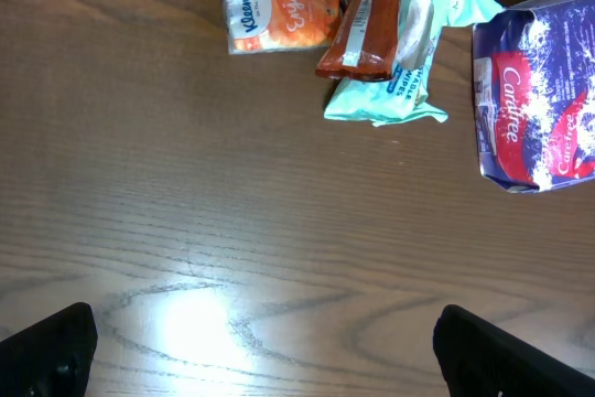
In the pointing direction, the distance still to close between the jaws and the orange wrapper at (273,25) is 6.9 in.
